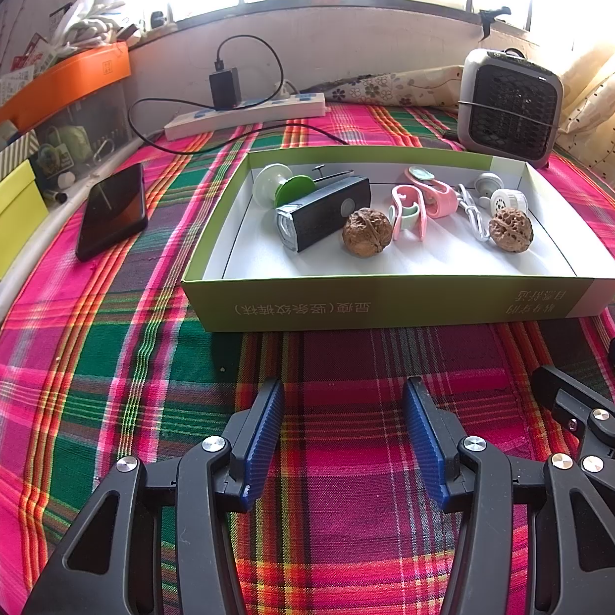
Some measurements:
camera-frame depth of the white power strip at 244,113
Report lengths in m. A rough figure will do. 0.37 m
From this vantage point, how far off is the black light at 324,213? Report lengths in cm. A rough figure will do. 18 cm
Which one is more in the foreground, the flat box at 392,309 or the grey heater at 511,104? the flat box
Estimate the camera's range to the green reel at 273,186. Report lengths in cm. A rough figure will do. 19 cm
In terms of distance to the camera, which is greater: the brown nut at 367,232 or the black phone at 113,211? the black phone
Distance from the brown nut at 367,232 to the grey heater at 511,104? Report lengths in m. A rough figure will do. 0.26 m
